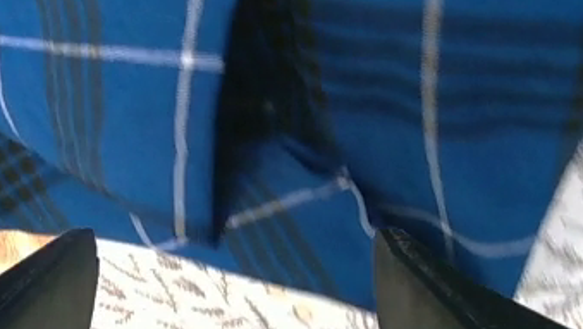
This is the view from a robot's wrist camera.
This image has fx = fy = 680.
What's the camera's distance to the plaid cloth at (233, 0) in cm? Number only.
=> 18.6
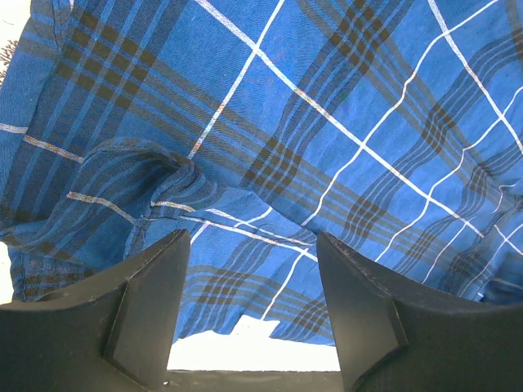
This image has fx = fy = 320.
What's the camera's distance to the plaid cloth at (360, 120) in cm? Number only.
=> 24.7
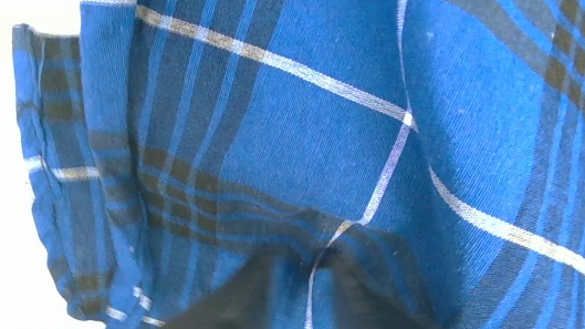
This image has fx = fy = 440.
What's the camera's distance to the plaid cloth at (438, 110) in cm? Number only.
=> 10.0
